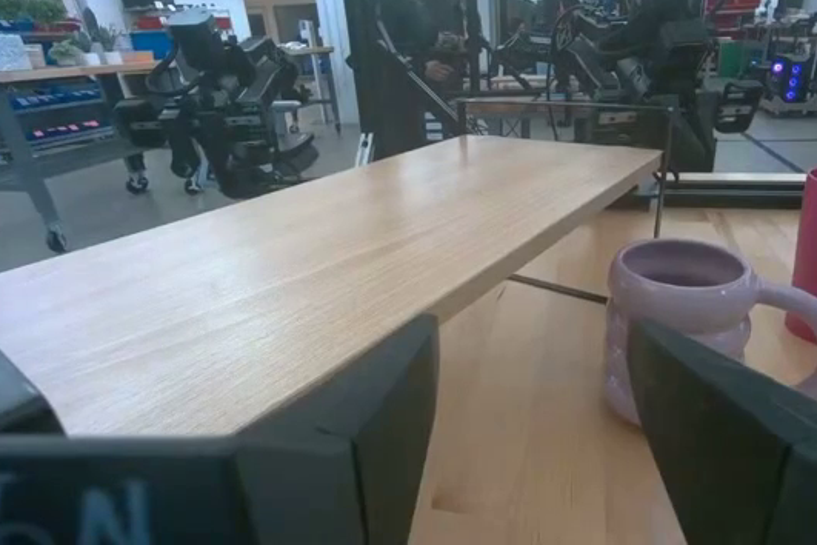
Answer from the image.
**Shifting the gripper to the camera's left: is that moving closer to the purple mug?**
No

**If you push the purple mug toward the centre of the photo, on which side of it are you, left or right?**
Right

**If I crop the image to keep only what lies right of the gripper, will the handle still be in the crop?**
Yes

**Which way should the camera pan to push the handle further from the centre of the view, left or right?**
Left

